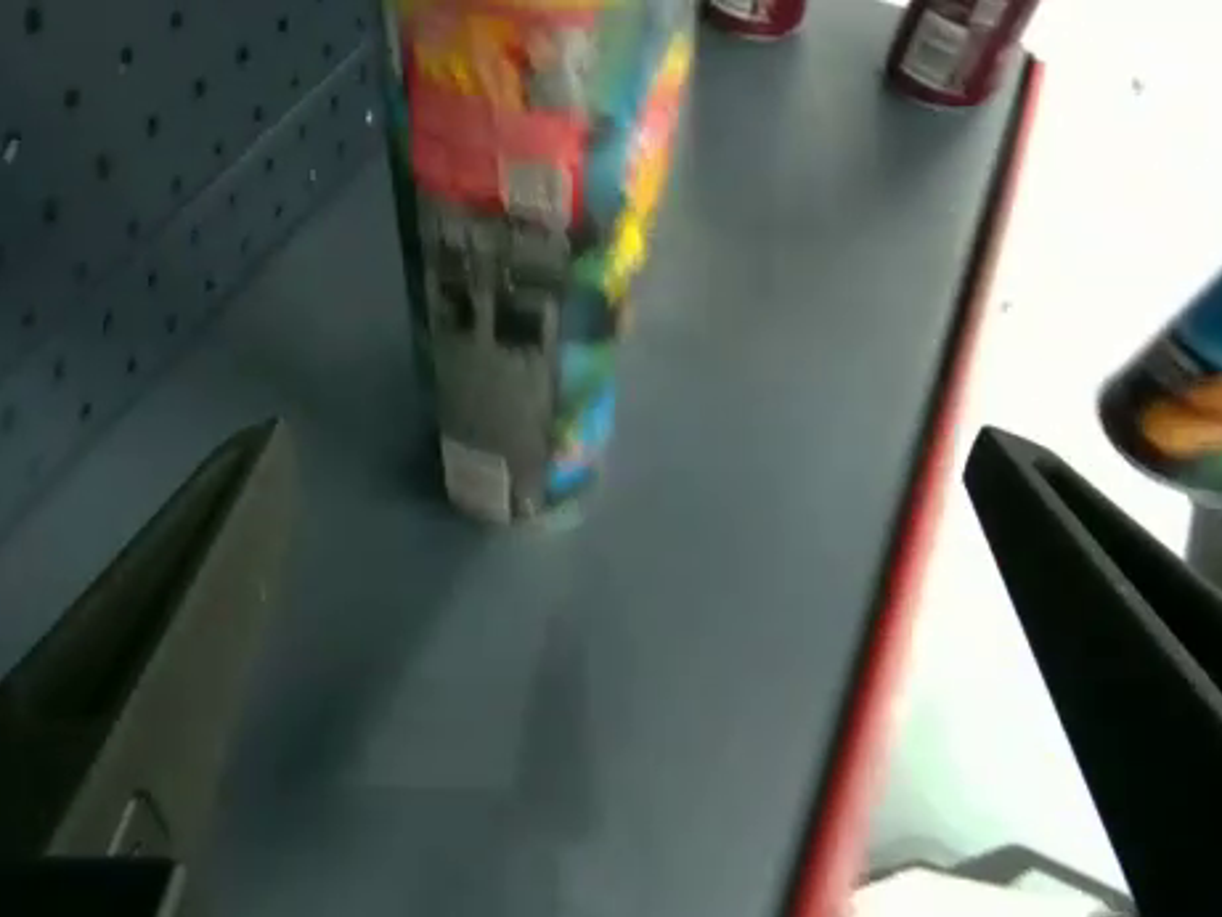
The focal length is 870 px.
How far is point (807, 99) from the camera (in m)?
0.474
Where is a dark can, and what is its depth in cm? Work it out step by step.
Location: (934, 67)
Edge pixels: (889, 53), (1011, 53)
Span in pixels = 1011 − 889 = 122 px
Actual span ≈ 6.1 cm
Depth = focal length × actual span / span in pixels = 870 × 6.1 / 122 = 43.5 cm
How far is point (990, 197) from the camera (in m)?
0.435
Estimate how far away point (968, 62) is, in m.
0.456
